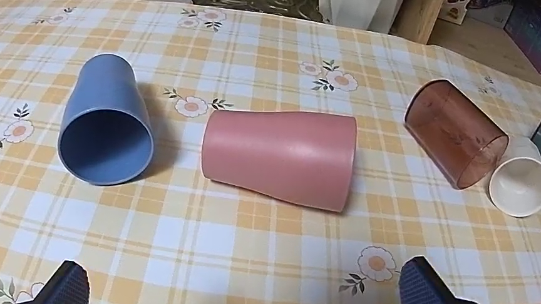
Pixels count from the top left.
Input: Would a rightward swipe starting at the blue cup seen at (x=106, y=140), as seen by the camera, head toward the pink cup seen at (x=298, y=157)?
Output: Yes
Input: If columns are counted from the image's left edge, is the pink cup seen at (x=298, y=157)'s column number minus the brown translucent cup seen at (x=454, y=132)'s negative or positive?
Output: Negative
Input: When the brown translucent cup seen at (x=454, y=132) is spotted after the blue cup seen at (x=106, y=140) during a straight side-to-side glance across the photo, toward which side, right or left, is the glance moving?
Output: Right
